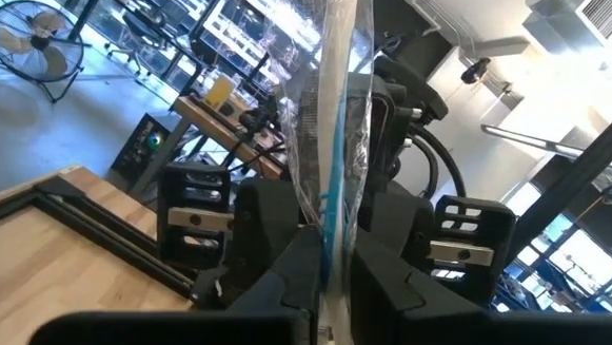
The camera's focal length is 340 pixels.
(1) How far away from the viewer does the point at (244, 16) sit?
Solution: 365 centimetres
(2) How much is the distance from the point at (244, 16) to the point at (211, 100)?
Solution: 211 centimetres
(3) which one closer to camera, the point at (421, 301) or the point at (20, 6)?
Solution: the point at (421, 301)
(4) From the camera, how far is the point at (179, 20)?
Solution: 371 centimetres
(5) distance from camera to the point at (4, 161)?
Solution: 177 centimetres
(6) Which one's nearer, the point at (211, 100) or the point at (103, 16)?
Solution: the point at (211, 100)
(7) dist the point at (179, 20) to the point at (20, 6)?
Solution: 149 centimetres
(8) how far is it the point at (421, 301) to the point at (103, 16)
Solution: 469 centimetres
